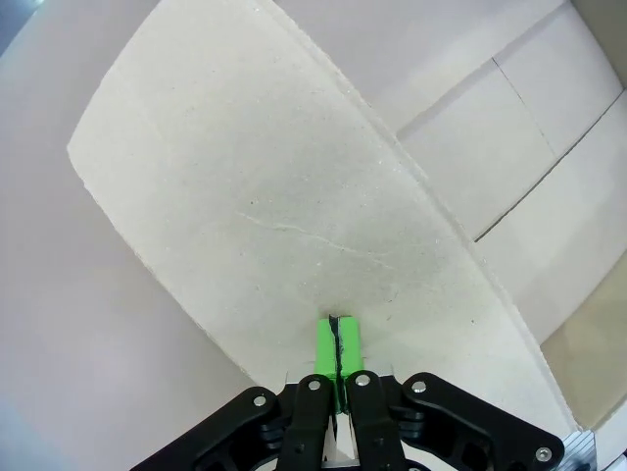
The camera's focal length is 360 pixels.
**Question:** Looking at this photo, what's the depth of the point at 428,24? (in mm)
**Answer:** 208 millimetres

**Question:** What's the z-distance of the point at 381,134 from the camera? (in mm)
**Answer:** 124 millimetres

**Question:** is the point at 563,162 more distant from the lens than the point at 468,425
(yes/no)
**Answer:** Yes

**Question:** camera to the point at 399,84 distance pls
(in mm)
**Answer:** 216 millimetres

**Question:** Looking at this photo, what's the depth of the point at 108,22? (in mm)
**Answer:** 203 millimetres

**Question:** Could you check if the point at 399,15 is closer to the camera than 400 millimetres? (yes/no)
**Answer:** Yes

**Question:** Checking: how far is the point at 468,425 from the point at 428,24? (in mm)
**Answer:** 241 millimetres

